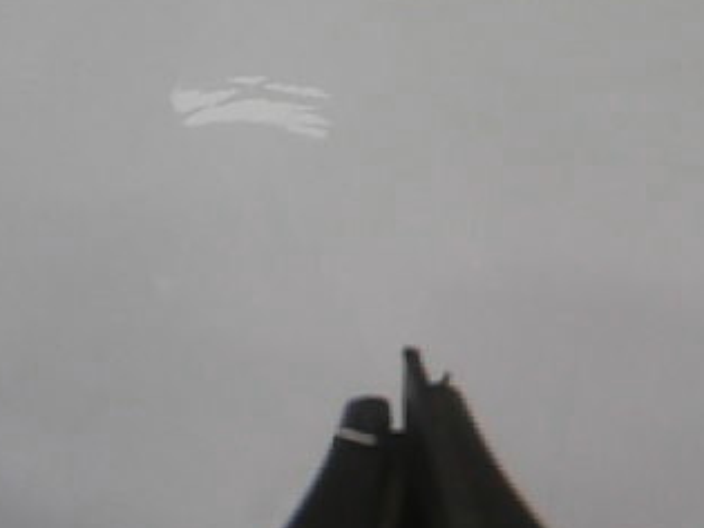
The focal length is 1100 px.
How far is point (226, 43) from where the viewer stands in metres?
0.472

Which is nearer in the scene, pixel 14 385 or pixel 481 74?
pixel 481 74

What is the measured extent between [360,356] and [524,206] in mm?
90

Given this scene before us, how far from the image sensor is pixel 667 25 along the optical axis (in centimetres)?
38.9

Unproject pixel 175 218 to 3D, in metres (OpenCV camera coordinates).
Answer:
(-0.077, -0.020, 0.482)

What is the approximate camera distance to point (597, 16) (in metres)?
0.400

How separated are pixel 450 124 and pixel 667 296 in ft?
0.343

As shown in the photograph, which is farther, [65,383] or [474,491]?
[65,383]

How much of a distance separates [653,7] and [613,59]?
0.076 feet

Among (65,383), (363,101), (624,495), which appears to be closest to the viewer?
(624,495)

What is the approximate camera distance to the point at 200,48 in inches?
18.79

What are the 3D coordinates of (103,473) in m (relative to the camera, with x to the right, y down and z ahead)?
(-0.108, 0.091, 0.497)

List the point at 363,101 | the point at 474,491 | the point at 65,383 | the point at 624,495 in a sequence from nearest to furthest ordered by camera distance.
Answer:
the point at 474,491 → the point at 624,495 → the point at 363,101 → the point at 65,383

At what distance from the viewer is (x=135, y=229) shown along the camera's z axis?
1.611ft

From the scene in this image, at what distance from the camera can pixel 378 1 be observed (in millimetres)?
438

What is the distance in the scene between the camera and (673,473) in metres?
0.392

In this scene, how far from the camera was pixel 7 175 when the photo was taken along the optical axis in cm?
52.2

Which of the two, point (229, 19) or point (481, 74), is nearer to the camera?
point (481, 74)

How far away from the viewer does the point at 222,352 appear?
18.54 inches

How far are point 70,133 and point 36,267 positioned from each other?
0.064m

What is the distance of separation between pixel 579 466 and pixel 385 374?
8.3 cm

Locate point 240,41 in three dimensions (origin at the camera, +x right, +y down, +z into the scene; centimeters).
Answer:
(-4.8, -9.5, 46.9)

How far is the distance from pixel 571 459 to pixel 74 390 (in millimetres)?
226
